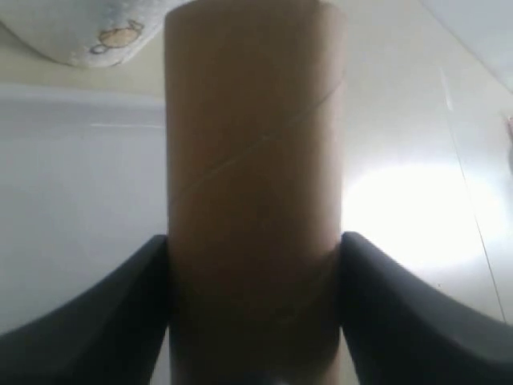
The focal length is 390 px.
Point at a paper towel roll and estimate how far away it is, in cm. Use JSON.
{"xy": [255, 67], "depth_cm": 8.2}
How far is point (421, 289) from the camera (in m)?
0.084
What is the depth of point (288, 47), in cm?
8.3
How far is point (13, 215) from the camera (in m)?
0.139
